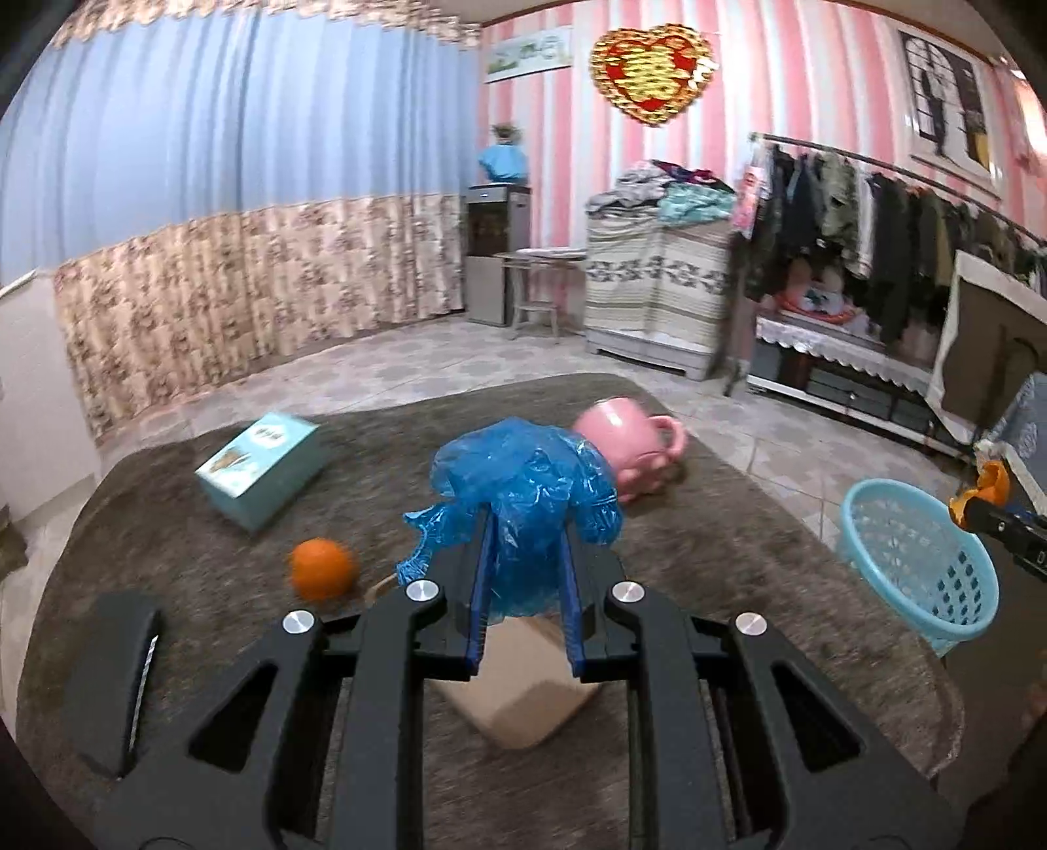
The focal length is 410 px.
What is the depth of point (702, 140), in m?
1.791
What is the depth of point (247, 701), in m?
0.041
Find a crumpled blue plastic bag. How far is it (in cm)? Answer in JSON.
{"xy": [524, 497], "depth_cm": 11.2}
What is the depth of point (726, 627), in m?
0.063
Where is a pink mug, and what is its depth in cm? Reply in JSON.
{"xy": [629, 451], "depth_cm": 31.0}
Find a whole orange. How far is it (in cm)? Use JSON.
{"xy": [322, 567], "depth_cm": 21.9}
